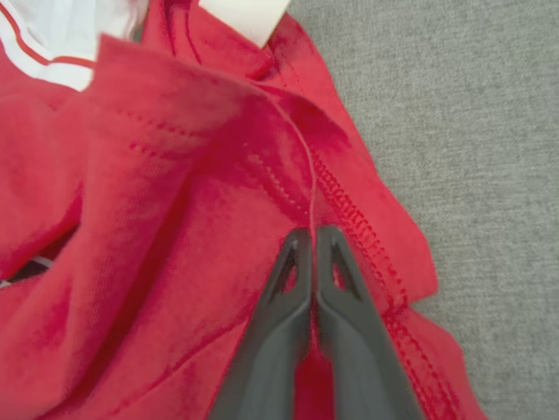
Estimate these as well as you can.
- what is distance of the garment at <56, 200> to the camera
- 12.9 cm
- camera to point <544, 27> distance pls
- 13.4 cm
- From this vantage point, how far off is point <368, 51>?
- 15.3 cm
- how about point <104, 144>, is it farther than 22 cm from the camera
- no
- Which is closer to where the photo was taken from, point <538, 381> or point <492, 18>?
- point <538, 381>
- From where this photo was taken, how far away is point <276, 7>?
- 13.9 cm
